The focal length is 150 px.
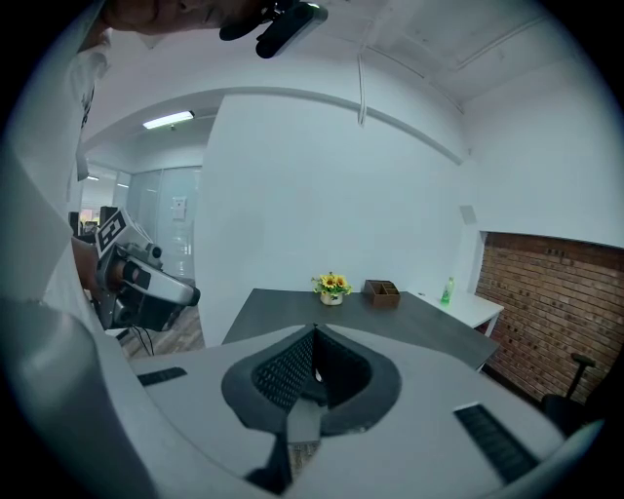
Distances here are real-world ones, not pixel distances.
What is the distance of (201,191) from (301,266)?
0.819m

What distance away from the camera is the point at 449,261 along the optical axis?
1.163m

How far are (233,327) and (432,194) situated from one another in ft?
5.405

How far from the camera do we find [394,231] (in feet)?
3.309

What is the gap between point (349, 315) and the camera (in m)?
0.720

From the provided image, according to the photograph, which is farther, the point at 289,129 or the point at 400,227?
the point at 400,227

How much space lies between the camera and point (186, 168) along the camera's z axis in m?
2.253

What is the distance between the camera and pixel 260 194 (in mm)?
839

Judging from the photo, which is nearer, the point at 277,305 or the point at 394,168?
the point at 277,305

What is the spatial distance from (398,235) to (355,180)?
510 mm

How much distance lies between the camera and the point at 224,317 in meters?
0.901

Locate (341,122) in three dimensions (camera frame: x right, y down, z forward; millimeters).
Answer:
(194, -917, 844)

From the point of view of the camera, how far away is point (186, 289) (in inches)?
5.34

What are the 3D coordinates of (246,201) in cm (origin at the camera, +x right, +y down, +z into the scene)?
(-41.6, -30.6, 83.1)

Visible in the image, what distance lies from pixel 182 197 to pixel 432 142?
158.01 inches

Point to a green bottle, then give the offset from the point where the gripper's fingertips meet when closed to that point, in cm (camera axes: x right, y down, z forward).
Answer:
[448, 291], offset (95.2, 23.5, 70.9)

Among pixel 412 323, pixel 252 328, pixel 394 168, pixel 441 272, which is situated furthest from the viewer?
pixel 441 272

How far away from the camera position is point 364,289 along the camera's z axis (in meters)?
1.003
